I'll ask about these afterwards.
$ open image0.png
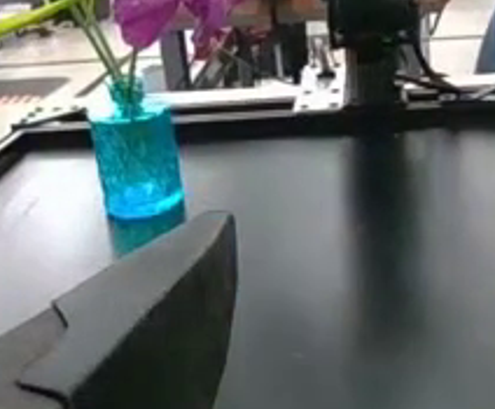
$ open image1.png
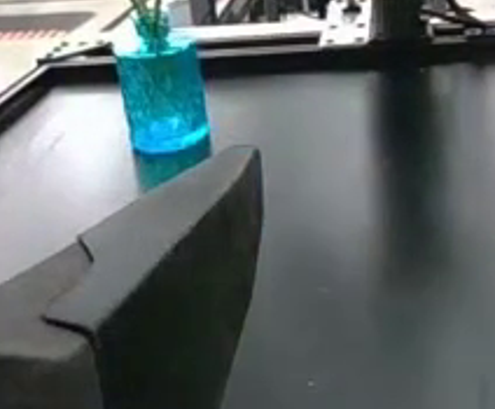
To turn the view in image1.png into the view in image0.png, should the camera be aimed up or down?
up
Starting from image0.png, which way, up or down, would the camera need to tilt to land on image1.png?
down
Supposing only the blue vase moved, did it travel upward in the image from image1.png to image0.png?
no
